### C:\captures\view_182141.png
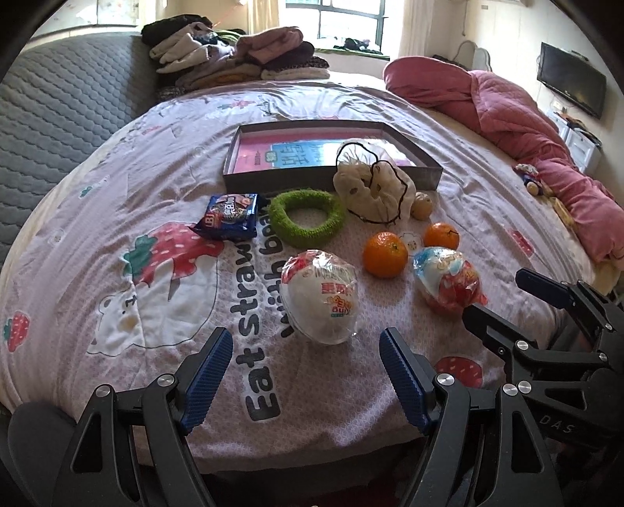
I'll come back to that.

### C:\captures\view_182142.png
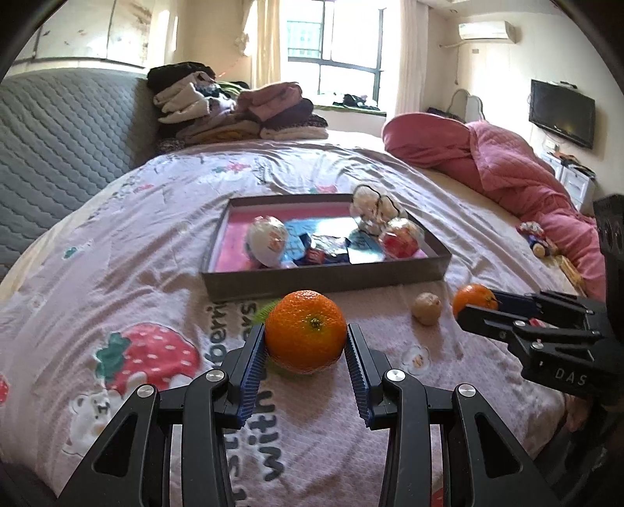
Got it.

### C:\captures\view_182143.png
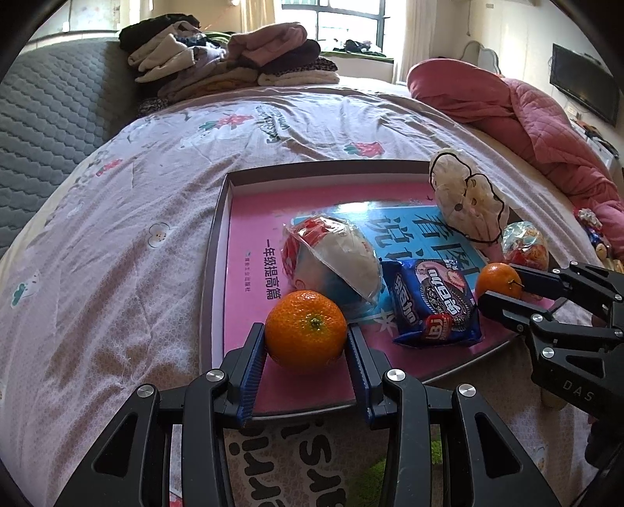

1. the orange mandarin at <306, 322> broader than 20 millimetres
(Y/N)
Y
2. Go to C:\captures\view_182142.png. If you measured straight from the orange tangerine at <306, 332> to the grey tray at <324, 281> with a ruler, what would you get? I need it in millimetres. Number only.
155
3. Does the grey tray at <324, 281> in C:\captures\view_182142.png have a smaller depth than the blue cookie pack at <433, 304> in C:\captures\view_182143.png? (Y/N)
N
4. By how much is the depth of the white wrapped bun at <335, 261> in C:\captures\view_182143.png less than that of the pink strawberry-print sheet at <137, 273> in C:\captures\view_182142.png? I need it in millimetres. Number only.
143
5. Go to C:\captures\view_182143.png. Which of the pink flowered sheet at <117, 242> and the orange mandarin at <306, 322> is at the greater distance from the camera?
pink flowered sheet
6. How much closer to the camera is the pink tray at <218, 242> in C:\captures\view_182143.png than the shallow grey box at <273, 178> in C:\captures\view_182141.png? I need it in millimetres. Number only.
95
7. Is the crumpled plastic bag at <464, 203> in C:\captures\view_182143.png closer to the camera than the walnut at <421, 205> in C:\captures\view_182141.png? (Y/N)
Y
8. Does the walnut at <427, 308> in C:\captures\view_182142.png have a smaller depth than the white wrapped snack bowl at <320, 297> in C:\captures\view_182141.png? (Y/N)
N
